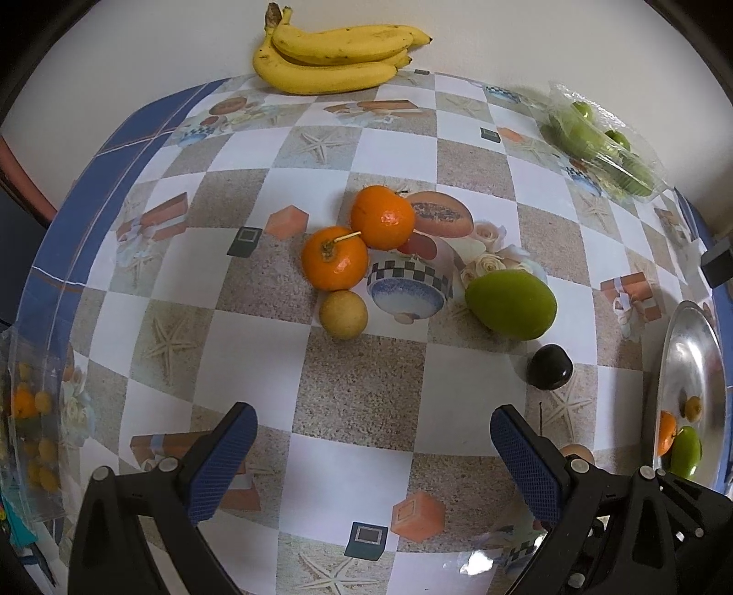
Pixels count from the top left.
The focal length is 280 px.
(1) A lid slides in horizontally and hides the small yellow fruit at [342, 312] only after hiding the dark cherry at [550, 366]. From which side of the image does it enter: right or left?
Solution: Right
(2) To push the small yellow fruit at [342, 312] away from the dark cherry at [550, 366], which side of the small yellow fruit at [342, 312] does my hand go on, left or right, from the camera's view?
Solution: Right
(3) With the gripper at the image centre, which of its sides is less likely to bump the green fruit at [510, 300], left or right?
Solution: Left
